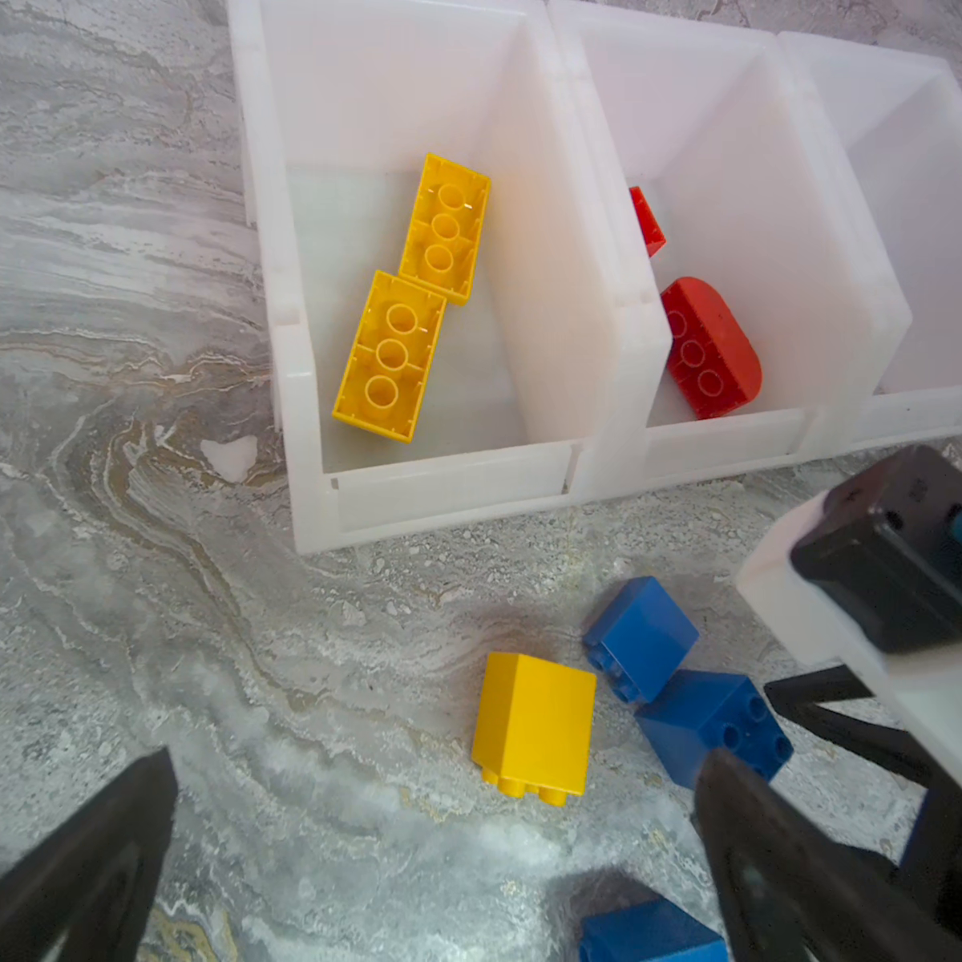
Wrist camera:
Counting objects from the left edge of the photo, would the yellow lego located at (539,696) be counted before the yellow brick located at (379,398)?

no

To bring the yellow lego located at (539,696) horizontally closer to the yellow brick located at (379,398), is moving it leftward in the image the wrong way?

no

Counting pixel rows from the top of the image, which of the blue brick located at (641,636) or the yellow brick located at (379,398) has the higher row index?

the blue brick

